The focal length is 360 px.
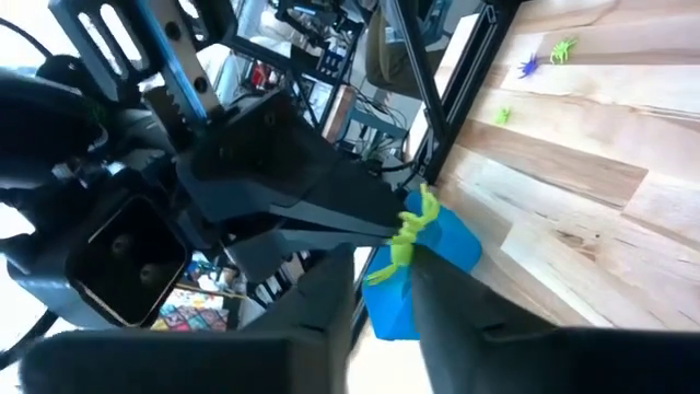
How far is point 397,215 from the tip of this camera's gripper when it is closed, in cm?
1.8

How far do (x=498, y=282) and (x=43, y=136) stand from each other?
0.409 meters

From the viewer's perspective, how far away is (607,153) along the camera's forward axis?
1.075 feet

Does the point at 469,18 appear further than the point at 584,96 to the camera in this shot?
Yes

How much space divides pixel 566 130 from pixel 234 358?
1.412ft

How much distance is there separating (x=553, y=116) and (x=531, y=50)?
0.127 metres

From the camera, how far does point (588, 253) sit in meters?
0.315

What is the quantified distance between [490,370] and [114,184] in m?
0.152

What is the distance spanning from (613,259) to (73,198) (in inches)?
14.39

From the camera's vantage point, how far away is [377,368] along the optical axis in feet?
1.898

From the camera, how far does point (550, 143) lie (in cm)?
39.3

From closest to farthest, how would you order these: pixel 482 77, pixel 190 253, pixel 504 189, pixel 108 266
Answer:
1. pixel 108 266
2. pixel 190 253
3. pixel 504 189
4. pixel 482 77

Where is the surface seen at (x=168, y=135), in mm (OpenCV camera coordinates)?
(-70, -25, 134)

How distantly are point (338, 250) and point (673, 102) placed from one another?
1.122 ft

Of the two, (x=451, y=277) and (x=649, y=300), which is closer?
(x=451, y=277)

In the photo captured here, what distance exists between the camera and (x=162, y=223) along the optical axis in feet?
0.514

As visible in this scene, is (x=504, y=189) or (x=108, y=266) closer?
(x=108, y=266)

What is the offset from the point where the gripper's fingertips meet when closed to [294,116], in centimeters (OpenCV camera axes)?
(-3.5, -5.5, 4.4)

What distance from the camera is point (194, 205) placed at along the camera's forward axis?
153 millimetres

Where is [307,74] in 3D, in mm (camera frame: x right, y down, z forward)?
(-209, -589, 1668)

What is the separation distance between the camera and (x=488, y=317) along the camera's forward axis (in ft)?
0.205

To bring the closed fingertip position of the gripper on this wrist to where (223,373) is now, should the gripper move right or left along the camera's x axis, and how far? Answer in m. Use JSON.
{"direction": "left", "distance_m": 0.023}

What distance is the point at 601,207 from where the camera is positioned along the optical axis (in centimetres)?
31.7

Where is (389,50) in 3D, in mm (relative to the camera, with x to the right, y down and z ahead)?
(177, -698, 1656)

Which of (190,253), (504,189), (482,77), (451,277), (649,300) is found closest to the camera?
(451,277)

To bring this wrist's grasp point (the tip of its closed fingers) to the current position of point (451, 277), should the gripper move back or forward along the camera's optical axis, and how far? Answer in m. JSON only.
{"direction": "back", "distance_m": 0.029}

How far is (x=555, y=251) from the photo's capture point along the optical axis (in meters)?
0.347
